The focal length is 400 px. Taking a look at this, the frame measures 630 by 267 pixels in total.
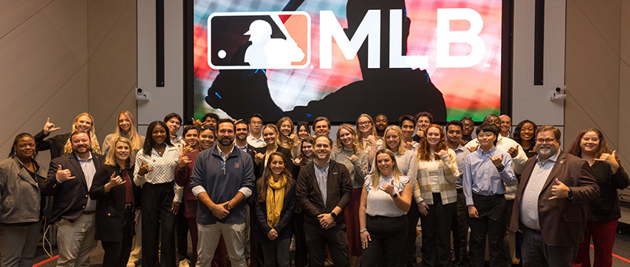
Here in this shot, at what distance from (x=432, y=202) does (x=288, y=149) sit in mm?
1710

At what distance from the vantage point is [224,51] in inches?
291

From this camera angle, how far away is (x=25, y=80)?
6.38m

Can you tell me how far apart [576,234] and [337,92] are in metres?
4.58

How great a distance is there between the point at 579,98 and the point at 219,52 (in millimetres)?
6589

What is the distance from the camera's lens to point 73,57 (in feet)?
24.4

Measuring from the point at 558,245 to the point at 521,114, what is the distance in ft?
14.0

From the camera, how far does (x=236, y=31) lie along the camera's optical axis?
7348 mm

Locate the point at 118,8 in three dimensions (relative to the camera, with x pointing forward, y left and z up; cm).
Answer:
(765, 380, 243)

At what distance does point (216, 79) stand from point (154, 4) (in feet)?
6.18

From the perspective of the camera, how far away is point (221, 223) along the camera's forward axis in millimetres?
3971

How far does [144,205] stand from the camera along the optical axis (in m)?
4.27

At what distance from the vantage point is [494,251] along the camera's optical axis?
428 centimetres

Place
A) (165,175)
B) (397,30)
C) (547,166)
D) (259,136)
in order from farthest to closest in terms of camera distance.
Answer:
1. (397,30)
2. (259,136)
3. (165,175)
4. (547,166)

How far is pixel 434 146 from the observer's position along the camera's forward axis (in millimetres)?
4473

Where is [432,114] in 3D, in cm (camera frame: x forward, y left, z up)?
(712, -212, 34)

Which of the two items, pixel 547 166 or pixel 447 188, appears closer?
pixel 547 166

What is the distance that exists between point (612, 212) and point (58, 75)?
27.5 feet

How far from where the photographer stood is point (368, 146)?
4828 millimetres

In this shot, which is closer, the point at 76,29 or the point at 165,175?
the point at 165,175

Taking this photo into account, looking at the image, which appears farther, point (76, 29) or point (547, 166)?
point (76, 29)

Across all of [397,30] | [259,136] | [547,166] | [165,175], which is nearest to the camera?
[547,166]

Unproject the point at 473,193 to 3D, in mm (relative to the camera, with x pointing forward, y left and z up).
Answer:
(4391, -1762, -665)
